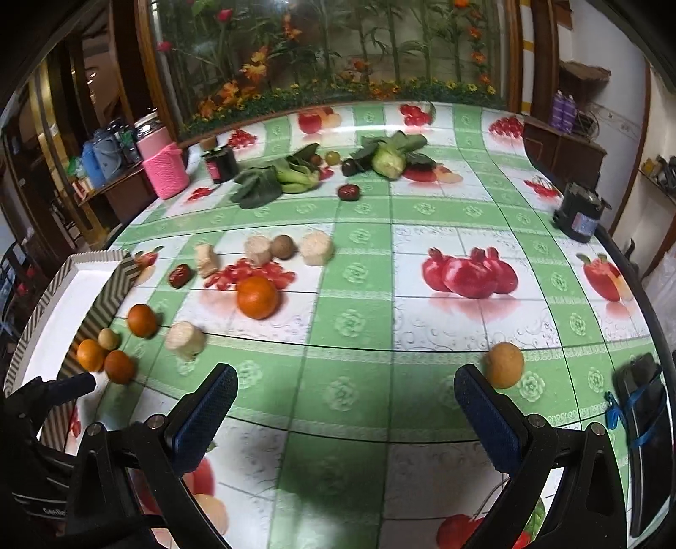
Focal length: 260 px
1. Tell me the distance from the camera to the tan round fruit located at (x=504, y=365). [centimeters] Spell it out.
Thirteen centimetres.
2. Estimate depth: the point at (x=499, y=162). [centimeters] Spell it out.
Thirty-seven centimetres.
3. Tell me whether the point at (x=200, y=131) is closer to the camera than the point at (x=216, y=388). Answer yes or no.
No.
